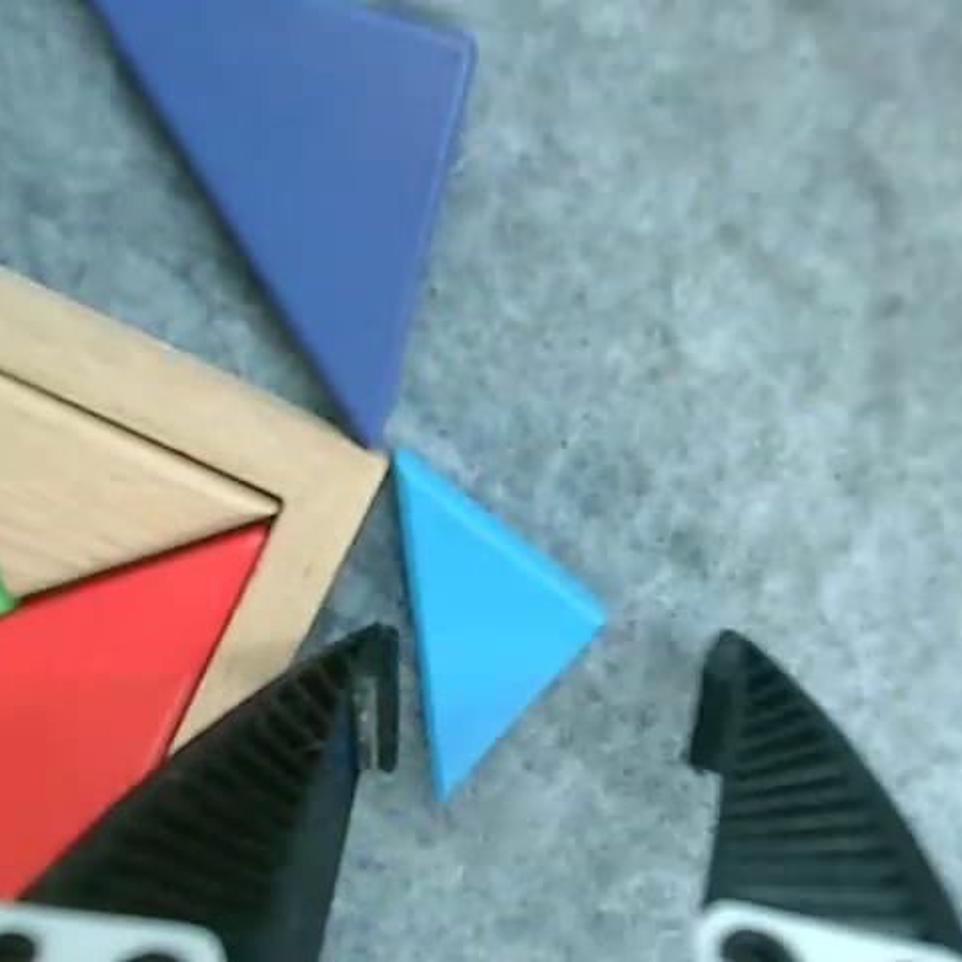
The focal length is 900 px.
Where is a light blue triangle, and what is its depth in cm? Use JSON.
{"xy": [482, 604], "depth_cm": 11.4}
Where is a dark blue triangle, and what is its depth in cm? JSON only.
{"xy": [301, 161], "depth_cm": 10.0}
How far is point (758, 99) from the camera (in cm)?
11.0
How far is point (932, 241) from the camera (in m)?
0.115
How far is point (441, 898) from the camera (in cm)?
13.1
